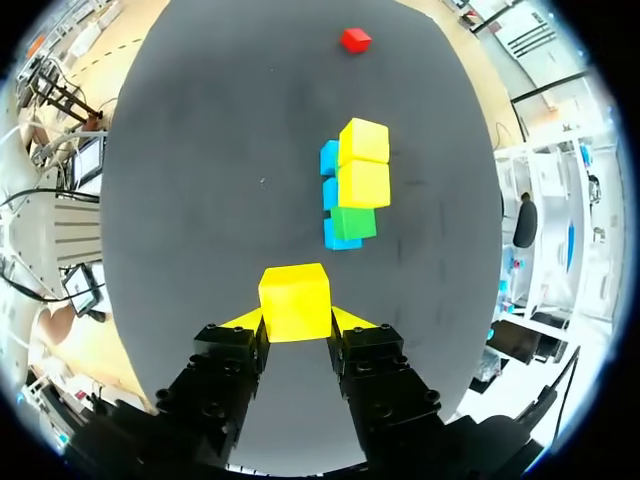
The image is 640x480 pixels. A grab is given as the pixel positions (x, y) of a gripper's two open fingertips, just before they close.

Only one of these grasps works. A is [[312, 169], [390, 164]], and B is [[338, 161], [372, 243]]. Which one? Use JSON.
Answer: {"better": "A", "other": "finger_hits_object"}

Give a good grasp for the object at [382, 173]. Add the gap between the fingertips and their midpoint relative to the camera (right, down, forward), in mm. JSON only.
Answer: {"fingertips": [[310, 176], [392, 192]], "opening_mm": 75, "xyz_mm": [40, -39, 166]}

